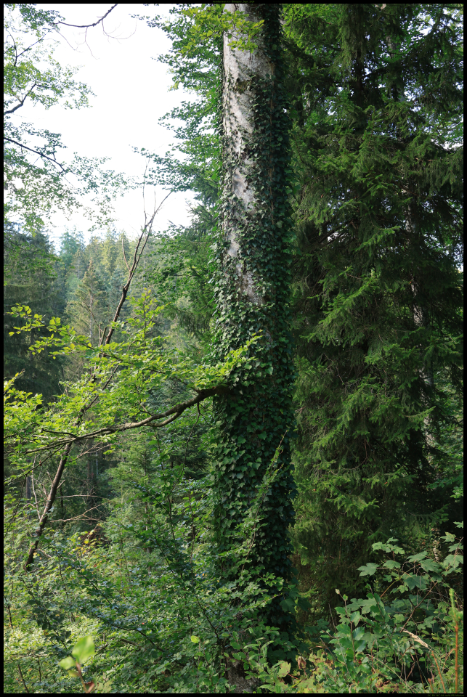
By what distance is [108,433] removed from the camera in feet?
13.5

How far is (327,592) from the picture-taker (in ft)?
19.4

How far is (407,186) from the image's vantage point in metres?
6.03

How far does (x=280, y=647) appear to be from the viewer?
400cm

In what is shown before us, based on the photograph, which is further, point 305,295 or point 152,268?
point 152,268

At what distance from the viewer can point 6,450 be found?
12.4 feet

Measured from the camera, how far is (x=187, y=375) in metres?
4.09

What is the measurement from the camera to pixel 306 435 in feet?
21.4

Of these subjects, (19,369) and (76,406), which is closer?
(76,406)

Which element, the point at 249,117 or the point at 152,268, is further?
the point at 152,268

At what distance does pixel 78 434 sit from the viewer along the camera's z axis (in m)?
3.99

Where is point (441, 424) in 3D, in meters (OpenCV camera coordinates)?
(3.18, 1.16, 6.29)

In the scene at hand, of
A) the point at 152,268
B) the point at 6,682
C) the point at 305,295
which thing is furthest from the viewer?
the point at 152,268

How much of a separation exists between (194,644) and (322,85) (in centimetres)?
753

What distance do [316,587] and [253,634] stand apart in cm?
267

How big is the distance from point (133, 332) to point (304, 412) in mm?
3509

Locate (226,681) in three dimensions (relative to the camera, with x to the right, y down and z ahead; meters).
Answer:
(-0.05, 2.40, 2.97)

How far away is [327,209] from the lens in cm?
611

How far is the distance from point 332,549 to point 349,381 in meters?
2.49

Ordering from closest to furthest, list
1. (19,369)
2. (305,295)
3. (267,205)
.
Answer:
(267,205)
(305,295)
(19,369)

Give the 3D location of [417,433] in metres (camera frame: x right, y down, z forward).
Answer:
(2.73, 1.25, 6.10)

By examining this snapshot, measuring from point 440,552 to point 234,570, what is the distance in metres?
3.60

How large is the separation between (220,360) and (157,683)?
2866 millimetres
